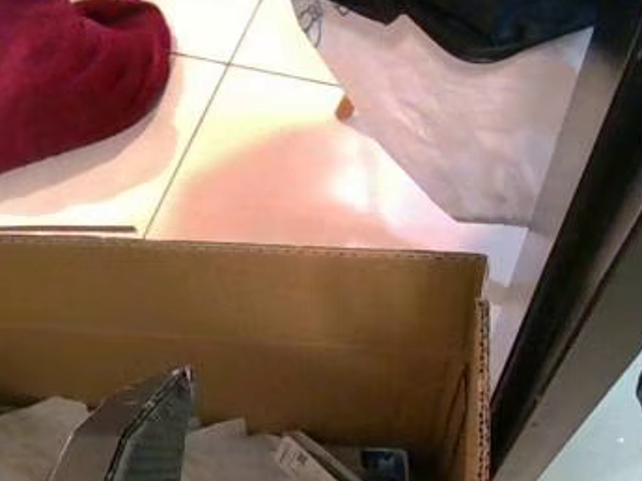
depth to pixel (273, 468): 63.3 centimeters.
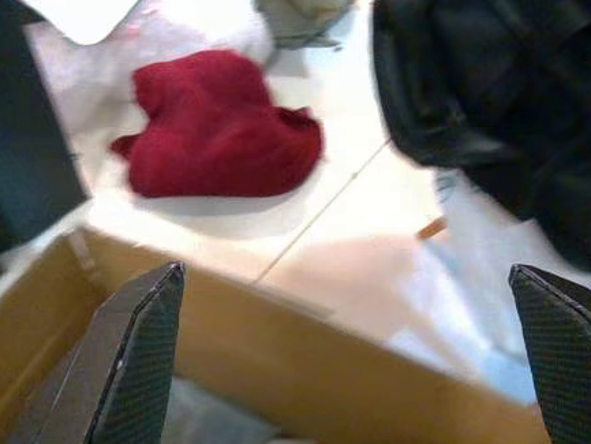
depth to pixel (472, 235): 69.4 centimeters.
